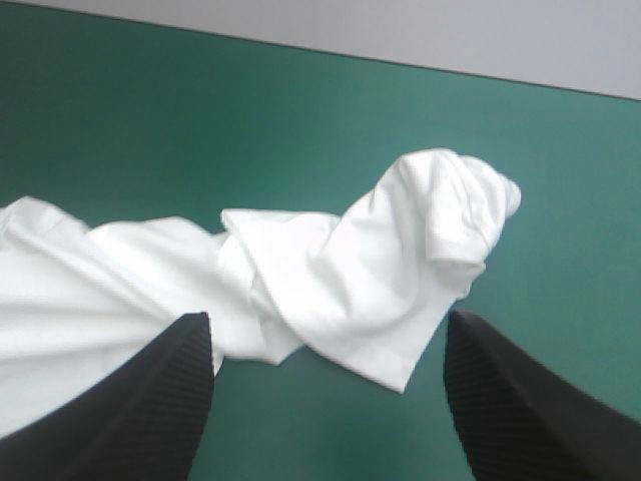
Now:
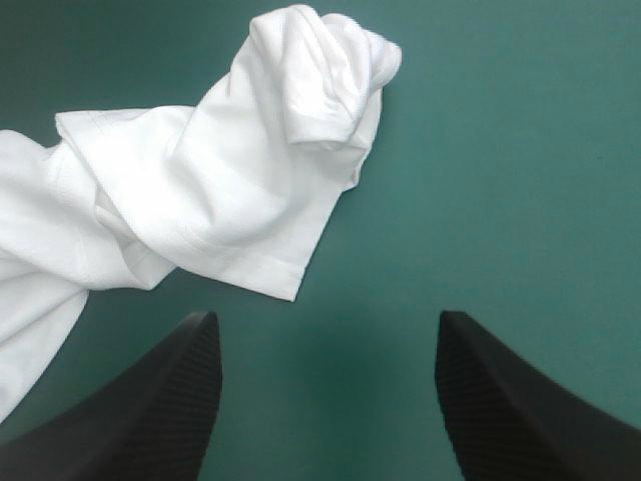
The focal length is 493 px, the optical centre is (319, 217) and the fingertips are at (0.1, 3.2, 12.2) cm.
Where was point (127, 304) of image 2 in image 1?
[253, 375]
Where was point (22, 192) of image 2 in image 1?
[192, 271]
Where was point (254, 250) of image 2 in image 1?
[374, 341]
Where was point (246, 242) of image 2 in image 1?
[371, 334]
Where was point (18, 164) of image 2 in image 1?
[194, 249]
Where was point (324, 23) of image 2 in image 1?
[466, 166]
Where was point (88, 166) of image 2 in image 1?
[250, 257]
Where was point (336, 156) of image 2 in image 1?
[458, 272]
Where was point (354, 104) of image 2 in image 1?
[490, 235]
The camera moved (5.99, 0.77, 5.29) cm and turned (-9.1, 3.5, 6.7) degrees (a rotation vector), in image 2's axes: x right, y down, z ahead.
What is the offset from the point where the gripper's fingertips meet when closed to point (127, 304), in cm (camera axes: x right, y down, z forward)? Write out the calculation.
In image 1: (253, 375)
Lens distortion: small
With the camera's turn undone = (253, 375) rotated by (9.1, -3.5, -6.7) degrees = (239, 301)
Shift in x = 239 - 127 = 112 px
Pixels from centre = 239 - 319 = -80 px
Depth = (focal length * move right - pixels from centre * move ahead) / shift = (493 * 5.99 - (-80) * 5.29) / 112 = (2953.07 - (-423.2)) / 112 = 3376.27 / 112 = 30.1 cm
Right of the camera = (x - centre x) * depth / focal length = (127 - 319) * 30.1 / 493 = -11.7 cm
Down from the camera = (y - centre y) * depth / focal length = (304 - 217) * 30.1 / 493 = 5.3 cm
Offset = (right, down, depth) - fingertips = (-11.7, 5.3, 30.1) - (0.1, 3.2, 12.2) = (-11.8, 2.1, 17.9) cm
Between the fingers? no
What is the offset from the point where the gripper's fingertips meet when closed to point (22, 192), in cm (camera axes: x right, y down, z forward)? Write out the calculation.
In image 1: (192, 271)
Lens distortion: small
With the camera's turn undone = (192, 271) rotated by (9.1, -3.5, -6.7) degrees = (163, 209)
Shift in x = 163 - 22 = 141 px
Pixels from centre = 163 - 319 = -156 px
Depth = (focal length * move right - pixels from centre * move ahead) / shift = (493 * 5.99 - (-156) * 5.29) / 141 = (2953.07 - (-825.24)) / 141 = 3778.31 / 141 = 26.8 cm
Right of the camera ≈ -15.9 cm
Down from the camera ≈ -1.3 cm
Offset = (right, down, depth) - fingertips = (-15.9, -1.3, 26.8) - (0.1, 3.2, 12.2) = (-16.0, -4.5, 14.6) cm
Between the fingers? no
